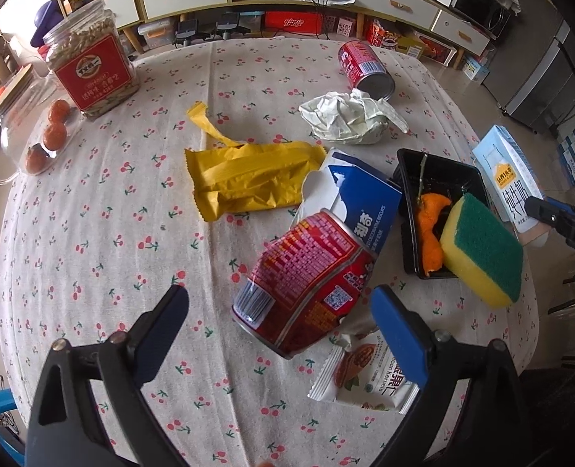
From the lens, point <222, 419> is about 12.7 centimetres away.
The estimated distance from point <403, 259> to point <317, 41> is 34.4 centimetres.
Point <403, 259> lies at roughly 18.1 centimetres from the camera.
